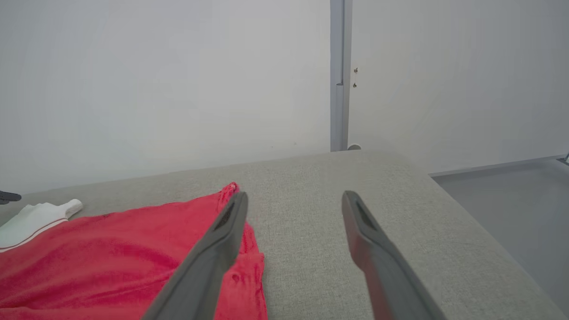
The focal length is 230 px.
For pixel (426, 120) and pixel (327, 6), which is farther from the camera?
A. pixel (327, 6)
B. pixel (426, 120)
B
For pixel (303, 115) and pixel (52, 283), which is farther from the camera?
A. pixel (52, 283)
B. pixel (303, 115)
B
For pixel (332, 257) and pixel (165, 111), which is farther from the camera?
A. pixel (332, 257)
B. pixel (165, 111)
B
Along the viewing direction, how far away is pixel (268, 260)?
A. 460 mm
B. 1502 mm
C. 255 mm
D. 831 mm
C
